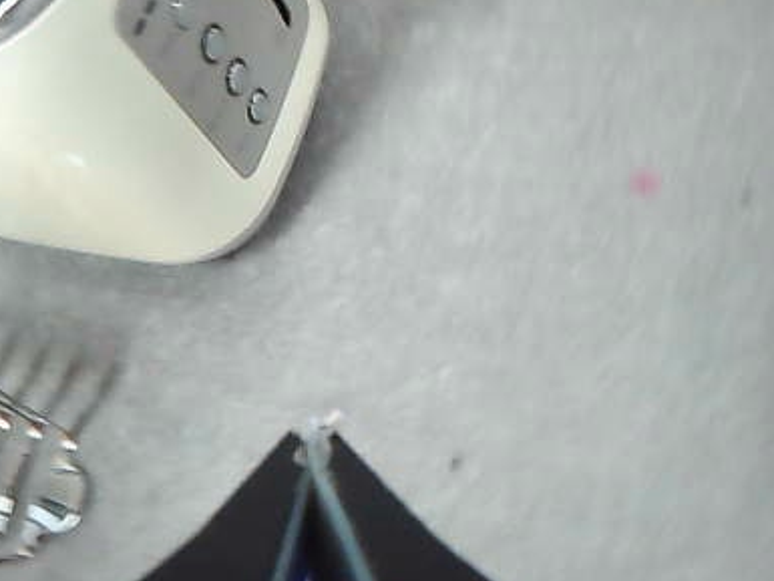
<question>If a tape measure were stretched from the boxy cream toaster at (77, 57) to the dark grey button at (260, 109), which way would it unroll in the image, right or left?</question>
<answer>Right.</answer>
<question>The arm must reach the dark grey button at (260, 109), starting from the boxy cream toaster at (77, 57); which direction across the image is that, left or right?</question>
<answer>Right.</answer>
